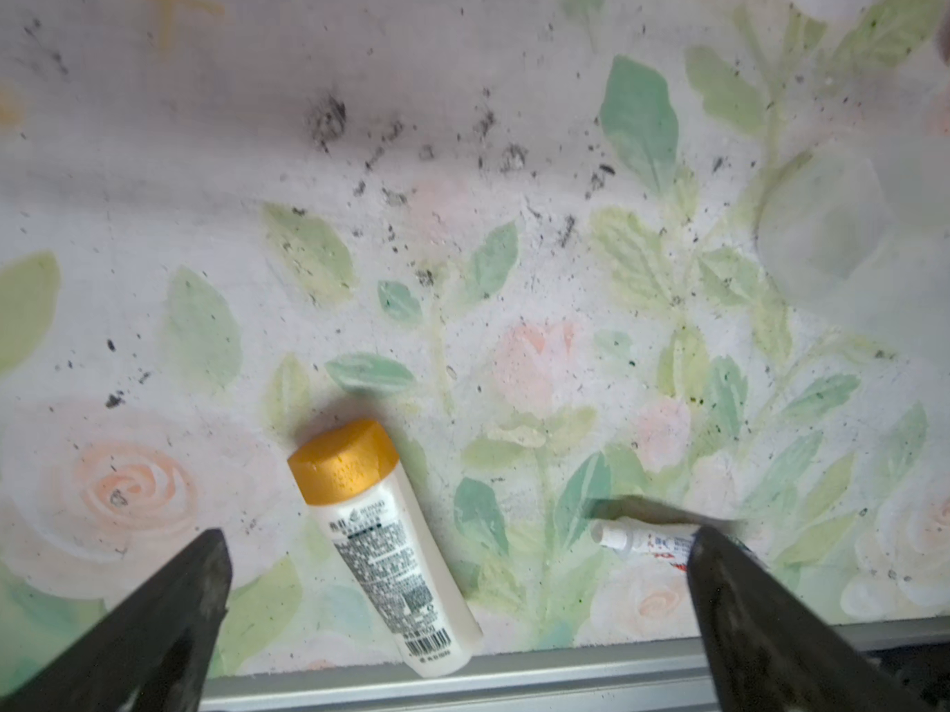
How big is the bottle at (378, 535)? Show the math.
True size ≈ 11.9 cm
Edges: (329, 431), (444, 674)
Size in pixels = √((444 - 329)² + (674 - 431)²) = 269 px
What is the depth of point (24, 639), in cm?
19.9
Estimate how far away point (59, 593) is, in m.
0.197
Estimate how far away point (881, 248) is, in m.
0.225
